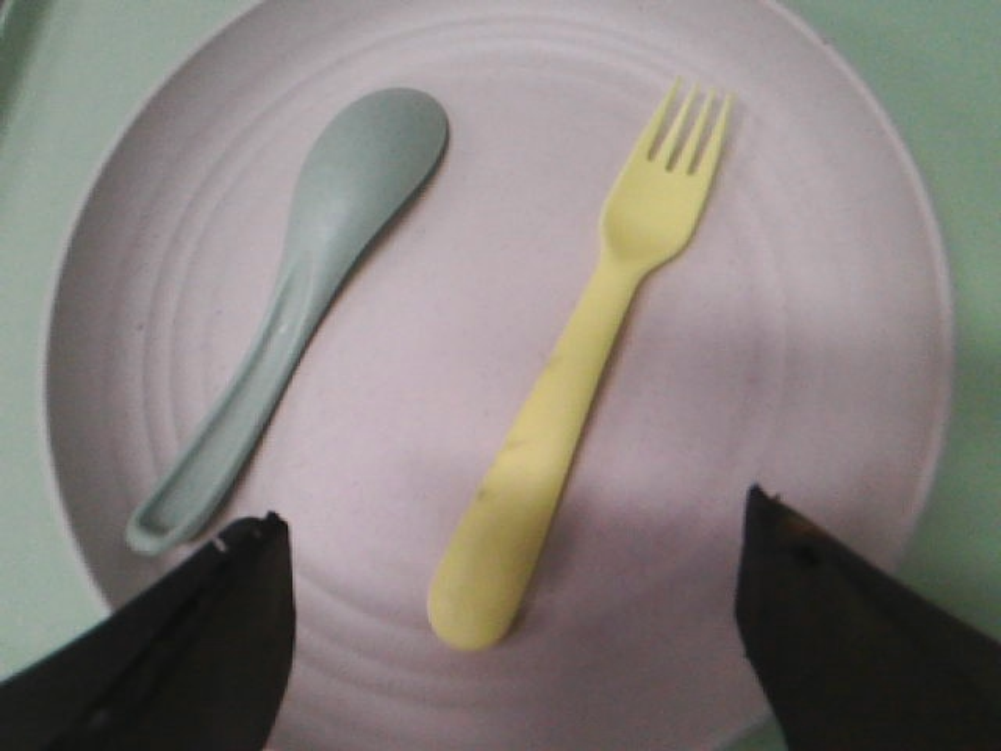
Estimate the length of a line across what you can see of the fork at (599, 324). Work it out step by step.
Actual size ≈ 16.4 cm
Edge pixels: (450, 645), (705, 96)
Size in pixels = √((705 - 450)² + (645 - 96)²) = 605 px
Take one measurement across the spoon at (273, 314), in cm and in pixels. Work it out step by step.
Actual size ≈ 14.8 cm
Edge pixels: (128, 542), (416, 91)
Size in pixels = √((416 - 128)² + (542 - 91)²) = 535 px
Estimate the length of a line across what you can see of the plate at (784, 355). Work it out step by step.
Actual size ≈ 21.7 cm
Edge pixels: (47, 376), (948, 373)
Size in pixels = √((948 - 47)² + (376 - 373)²) = 901 px
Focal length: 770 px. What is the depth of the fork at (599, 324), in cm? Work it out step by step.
Depth = focal length · actual size / size in pixels = 770 · 16.4 / 605 = 20.9 cm
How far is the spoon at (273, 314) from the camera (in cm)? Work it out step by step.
Depth = focal length · actual size / size in pixels = 770 · 14.8 / 535 = 21.3 cm
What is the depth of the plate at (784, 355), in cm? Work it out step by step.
Depth = focal length · actual size / size in pixels = 770 · 21.7 / 901 = 18.5 cm
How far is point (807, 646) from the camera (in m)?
0.093
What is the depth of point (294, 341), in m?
0.216
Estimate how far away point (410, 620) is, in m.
0.199
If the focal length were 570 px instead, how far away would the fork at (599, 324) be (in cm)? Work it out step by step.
Depth = focal length · actual size / size in pixels = 570 · 16.4 / 605 = 15.5 cm
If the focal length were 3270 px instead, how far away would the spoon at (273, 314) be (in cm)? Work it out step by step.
Depth = focal length · actual size / size in pixels = 3270 · 14.8 / 535 = 90.5 cm
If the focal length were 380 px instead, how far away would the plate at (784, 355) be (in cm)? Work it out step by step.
Depth = focal length · actual size / size in pixels = 380 · 21.7 / 901 = 9.2 cm
